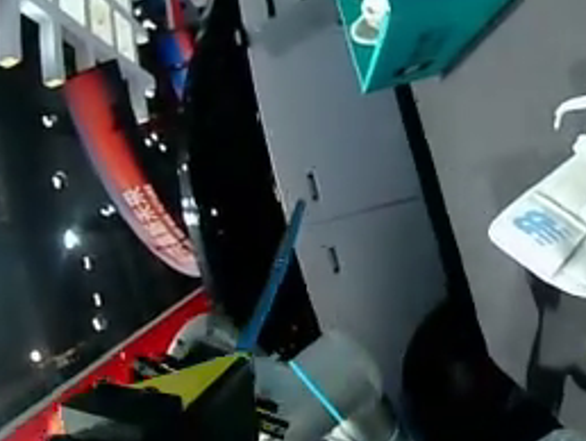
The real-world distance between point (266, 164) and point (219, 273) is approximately two feet.
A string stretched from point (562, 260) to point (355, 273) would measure eight feet.
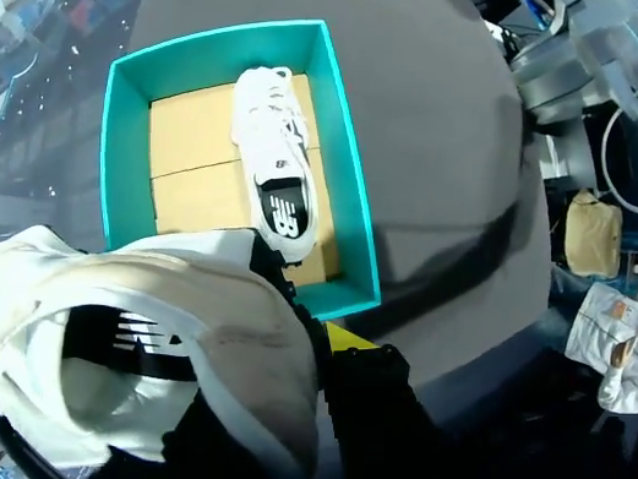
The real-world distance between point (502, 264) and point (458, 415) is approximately five feet.
